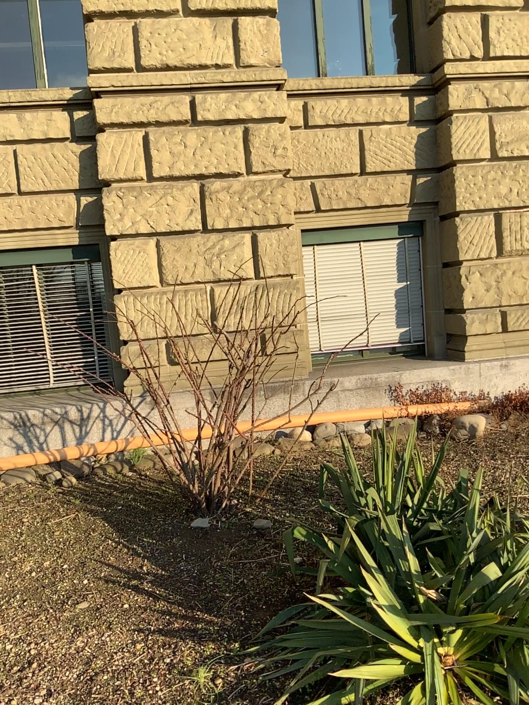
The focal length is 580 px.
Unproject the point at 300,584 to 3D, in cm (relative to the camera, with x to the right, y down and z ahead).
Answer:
(18, 117, 285)

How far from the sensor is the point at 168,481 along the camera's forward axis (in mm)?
4496

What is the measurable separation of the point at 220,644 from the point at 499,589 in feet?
3.83

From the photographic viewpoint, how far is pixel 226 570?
9.98 ft

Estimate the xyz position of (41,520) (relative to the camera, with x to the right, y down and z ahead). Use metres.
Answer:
(-1.49, 1.18, 3.92)

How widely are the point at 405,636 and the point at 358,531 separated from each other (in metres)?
0.52

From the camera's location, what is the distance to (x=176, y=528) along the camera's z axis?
11.9ft

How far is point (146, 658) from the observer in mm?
2375

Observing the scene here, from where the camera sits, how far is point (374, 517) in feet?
7.91

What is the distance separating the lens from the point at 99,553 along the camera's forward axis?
334 cm

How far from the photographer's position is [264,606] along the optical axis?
8.87 feet

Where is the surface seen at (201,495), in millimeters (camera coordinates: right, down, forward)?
(-414, 1006, 3893)

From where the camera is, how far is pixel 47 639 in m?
2.55

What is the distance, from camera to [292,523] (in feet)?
11.6
